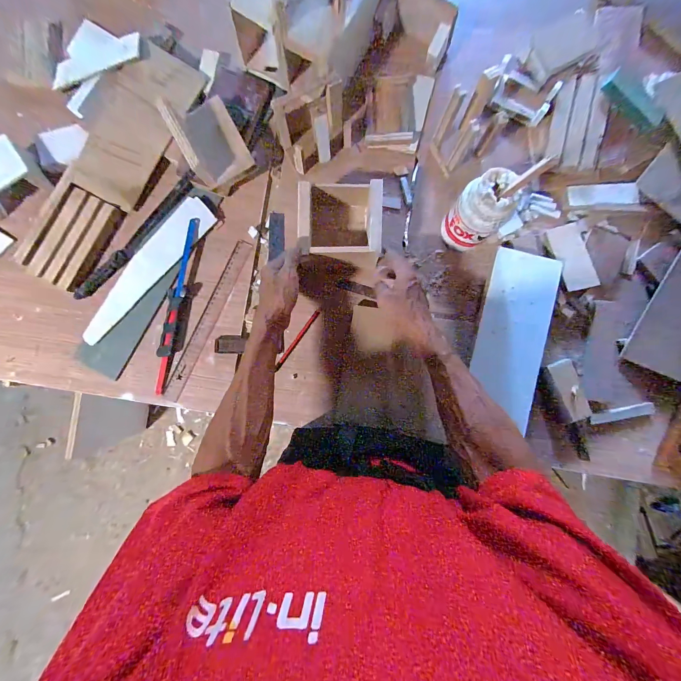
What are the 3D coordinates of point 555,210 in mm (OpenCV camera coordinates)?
(382, -232, 545)

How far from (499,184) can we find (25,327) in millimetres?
806

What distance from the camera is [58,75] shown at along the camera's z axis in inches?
21.70

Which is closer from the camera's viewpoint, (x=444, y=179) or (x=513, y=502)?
(x=513, y=502)

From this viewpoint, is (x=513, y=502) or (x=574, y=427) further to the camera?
(x=574, y=427)

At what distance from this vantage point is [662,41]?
61.2 cm

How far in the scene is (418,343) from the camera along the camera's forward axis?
0.419 meters

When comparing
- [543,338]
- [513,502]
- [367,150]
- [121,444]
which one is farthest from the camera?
[121,444]

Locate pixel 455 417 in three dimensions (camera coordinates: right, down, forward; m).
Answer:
(0.136, 0.091, 0.362)

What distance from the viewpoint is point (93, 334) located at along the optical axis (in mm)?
530

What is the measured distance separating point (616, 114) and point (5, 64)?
106.0cm

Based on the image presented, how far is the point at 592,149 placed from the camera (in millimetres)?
528

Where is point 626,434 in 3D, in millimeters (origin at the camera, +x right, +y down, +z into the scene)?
(523, 171, 561)

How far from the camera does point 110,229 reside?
537mm

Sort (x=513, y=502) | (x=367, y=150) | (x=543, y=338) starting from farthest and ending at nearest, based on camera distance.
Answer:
1. (x=367, y=150)
2. (x=543, y=338)
3. (x=513, y=502)

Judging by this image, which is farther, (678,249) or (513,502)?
(678,249)

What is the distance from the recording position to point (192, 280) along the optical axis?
1.773ft

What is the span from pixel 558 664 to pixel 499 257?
1.600 ft

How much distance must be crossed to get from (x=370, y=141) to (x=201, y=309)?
0.424 m

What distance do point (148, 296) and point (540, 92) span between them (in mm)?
796

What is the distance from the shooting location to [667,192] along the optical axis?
525mm

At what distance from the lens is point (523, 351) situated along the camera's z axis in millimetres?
487

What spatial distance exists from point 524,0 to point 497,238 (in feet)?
1.572
